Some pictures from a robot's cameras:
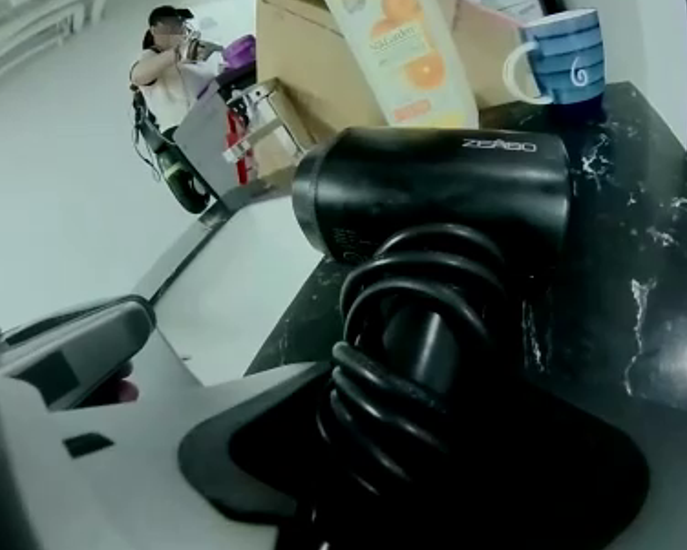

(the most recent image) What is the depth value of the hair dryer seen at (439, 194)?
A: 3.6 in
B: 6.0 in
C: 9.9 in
A

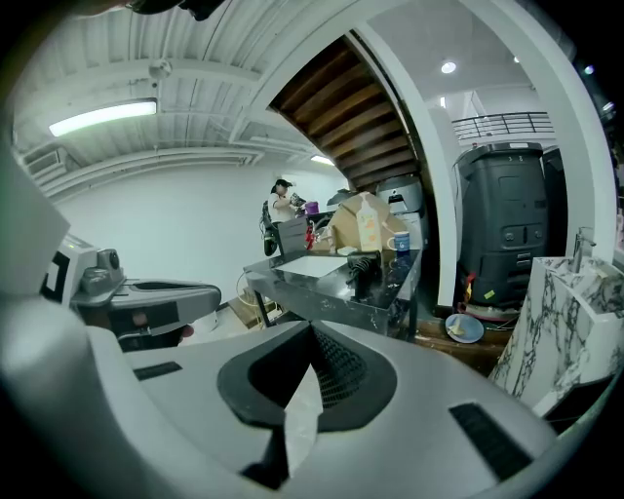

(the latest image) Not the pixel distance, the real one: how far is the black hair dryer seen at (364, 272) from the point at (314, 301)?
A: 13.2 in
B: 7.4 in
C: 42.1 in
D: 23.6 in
B

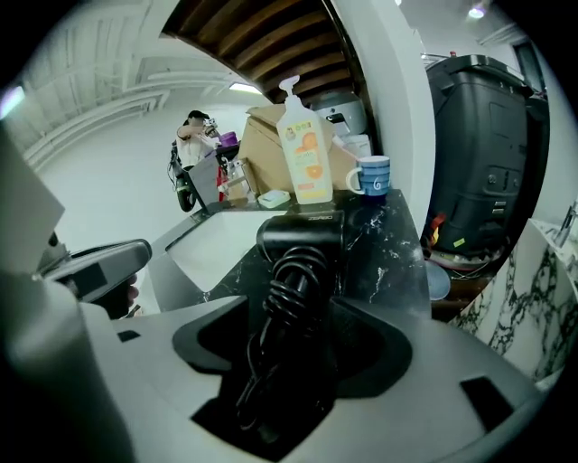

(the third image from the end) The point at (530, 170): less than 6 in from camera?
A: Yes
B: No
A

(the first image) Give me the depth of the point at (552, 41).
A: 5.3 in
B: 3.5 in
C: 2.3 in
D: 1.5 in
A

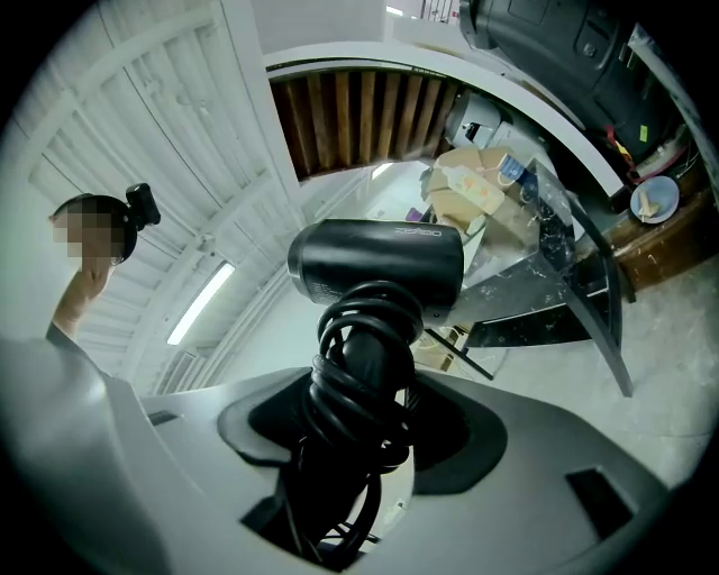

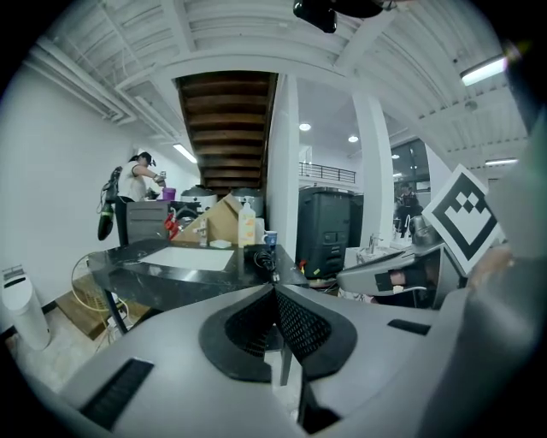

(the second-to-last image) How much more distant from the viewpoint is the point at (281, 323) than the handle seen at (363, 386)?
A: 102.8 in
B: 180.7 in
A

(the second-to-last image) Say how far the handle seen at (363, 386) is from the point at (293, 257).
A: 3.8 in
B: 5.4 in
A

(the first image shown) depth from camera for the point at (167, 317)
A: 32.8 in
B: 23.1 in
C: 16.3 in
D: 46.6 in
C

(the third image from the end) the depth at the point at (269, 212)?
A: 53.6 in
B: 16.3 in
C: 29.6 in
B

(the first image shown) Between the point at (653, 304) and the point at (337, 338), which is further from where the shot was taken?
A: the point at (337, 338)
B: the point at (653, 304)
A

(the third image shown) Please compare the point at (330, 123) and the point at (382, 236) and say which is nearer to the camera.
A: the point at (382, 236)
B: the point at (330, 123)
A

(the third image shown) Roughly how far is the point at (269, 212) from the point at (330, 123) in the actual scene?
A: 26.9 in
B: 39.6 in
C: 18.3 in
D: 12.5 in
A

